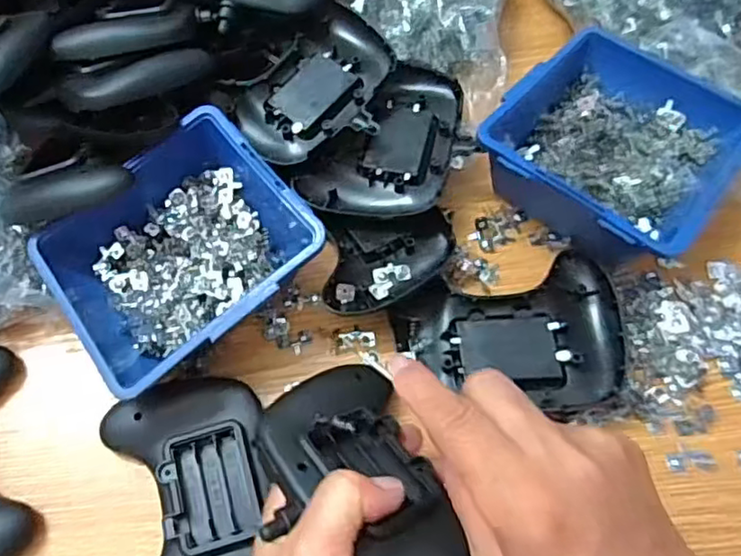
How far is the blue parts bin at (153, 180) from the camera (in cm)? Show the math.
Opposite edges: (74, 332), (277, 174)
True size ≈ 15.2 cm
Apparent size = √((277 - 74)² + (332 - 174)²) = 257 px
Focal length ≈ 630 px
Distance from the camera = focal length × true size / apparent size = 630 × 15.2 / 257 = 37.3 cm
